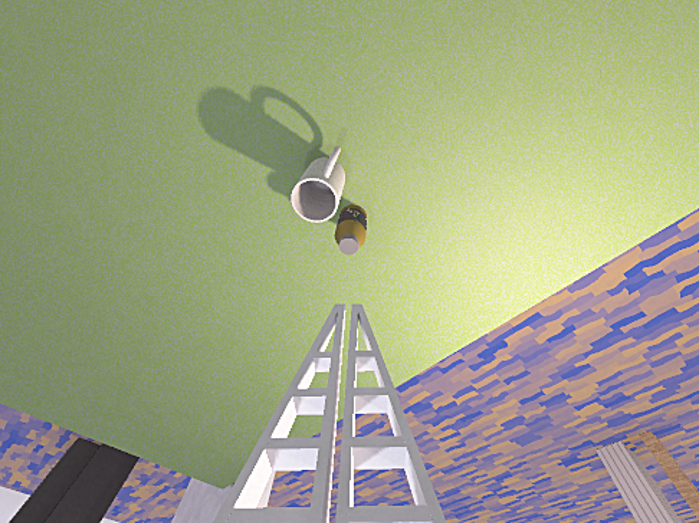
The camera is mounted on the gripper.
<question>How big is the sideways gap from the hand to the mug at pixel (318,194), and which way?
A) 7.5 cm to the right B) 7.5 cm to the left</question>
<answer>B) 7.5 cm to the left</answer>
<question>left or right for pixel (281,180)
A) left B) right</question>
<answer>A) left</answer>
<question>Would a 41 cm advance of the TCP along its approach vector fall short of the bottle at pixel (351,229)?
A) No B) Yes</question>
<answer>A) No</answer>
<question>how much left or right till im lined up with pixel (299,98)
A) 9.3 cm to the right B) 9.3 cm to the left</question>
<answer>B) 9.3 cm to the left</answer>
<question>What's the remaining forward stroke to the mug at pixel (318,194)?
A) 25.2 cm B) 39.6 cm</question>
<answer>B) 39.6 cm</answer>
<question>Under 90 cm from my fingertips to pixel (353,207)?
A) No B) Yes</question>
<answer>B) Yes</answer>
